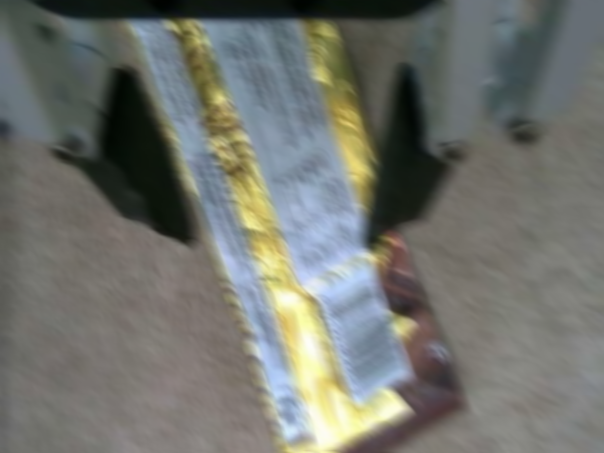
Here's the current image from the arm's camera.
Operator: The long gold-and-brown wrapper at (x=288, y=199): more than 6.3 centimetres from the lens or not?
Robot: yes
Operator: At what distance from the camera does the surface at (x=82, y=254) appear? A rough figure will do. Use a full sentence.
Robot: The surface at (x=82, y=254) appears at a camera distance of 17 centimetres.
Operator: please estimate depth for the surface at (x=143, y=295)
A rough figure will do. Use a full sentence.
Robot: The surface at (x=143, y=295) has a depth from the camera of 16 centimetres.
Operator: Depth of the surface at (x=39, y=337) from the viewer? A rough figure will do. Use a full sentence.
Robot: The camera is separated from the surface at (x=39, y=337) by 19 centimetres.
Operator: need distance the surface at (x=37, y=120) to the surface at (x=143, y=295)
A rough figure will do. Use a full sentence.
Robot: The distance separating the surface at (x=37, y=120) and the surface at (x=143, y=295) is roughly 10 centimetres.
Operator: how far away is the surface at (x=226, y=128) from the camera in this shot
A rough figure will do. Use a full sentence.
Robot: The z-distance from the camera to the surface at (x=226, y=128) is 13 centimetres.
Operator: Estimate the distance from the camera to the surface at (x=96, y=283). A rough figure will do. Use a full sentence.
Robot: By my estimate, the surface at (x=96, y=283) is 17 centimetres from the camera.
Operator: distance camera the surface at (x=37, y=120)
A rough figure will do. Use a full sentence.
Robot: The surface at (x=37, y=120) has a depth from the camera of 7 centimetres.
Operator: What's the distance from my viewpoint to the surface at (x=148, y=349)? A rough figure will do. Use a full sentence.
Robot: The camera is separated from the surface at (x=148, y=349) by 17 centimetres.
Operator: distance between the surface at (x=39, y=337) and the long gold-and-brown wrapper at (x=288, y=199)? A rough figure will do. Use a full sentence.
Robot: distance from the surface at (x=39, y=337) to the long gold-and-brown wrapper at (x=288, y=199) is roughly 17 centimetres
